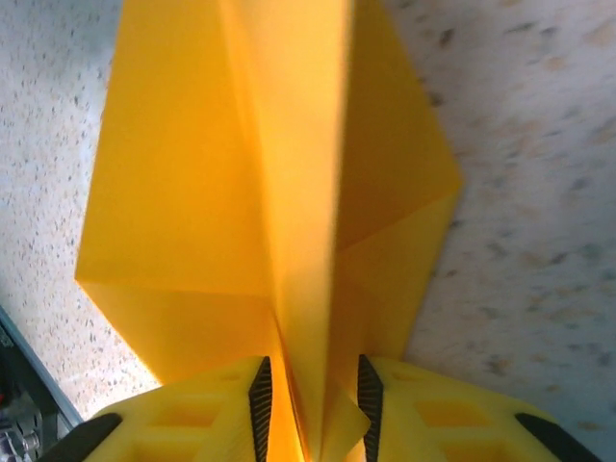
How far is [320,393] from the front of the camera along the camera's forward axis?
0.302 feet

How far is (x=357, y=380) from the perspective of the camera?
3.62 inches

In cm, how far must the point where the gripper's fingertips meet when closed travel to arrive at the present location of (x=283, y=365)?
1.3

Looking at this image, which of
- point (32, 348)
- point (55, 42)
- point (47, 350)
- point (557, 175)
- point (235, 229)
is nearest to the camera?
point (557, 175)

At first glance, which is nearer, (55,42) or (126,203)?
(126,203)

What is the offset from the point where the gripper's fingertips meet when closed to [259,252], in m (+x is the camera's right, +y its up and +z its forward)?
(-0.014, 0.030, 0.005)

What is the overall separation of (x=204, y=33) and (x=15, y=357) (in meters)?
0.316

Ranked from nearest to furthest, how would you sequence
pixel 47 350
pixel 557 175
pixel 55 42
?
pixel 557 175, pixel 55 42, pixel 47 350

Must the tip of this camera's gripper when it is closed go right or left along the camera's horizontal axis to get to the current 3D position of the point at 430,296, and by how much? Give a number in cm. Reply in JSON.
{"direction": "right", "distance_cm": 2.6}

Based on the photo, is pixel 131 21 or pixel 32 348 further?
pixel 32 348

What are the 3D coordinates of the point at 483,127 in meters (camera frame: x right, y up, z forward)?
(0.034, 0.021, 0.073)

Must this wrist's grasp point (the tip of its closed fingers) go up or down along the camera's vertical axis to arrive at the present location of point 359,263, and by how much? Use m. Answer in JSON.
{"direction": "up", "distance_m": 0.028}

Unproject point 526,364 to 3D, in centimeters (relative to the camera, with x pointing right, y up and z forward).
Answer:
(4.4, -2.6, 7.5)

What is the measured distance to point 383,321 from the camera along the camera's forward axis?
3.46 inches

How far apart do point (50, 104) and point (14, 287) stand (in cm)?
16.4

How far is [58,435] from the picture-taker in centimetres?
27.3

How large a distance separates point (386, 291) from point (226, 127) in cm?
5.8

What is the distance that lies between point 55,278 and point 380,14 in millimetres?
237

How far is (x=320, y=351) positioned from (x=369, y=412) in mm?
17

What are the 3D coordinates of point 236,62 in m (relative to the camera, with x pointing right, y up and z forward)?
(-0.019, 0.044, 0.096)

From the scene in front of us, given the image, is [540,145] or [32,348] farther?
[32,348]

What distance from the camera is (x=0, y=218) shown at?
275 millimetres

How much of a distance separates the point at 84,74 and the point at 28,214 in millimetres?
122

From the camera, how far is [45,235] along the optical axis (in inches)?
8.86

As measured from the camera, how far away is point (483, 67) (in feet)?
0.236

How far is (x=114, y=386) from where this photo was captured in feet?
0.653

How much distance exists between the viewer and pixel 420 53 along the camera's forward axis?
0.079 metres
